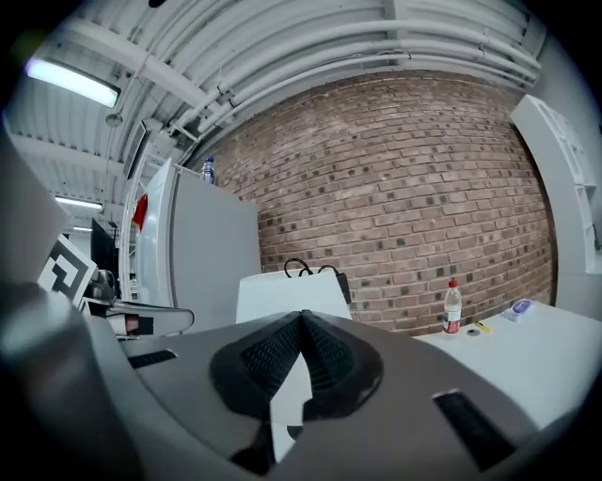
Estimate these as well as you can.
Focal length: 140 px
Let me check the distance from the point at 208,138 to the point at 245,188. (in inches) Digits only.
40

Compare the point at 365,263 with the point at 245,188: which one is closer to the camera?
point at 365,263

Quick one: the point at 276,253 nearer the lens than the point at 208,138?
yes

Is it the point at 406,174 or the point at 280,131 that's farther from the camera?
point at 280,131

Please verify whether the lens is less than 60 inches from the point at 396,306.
yes

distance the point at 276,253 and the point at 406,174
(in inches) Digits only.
33

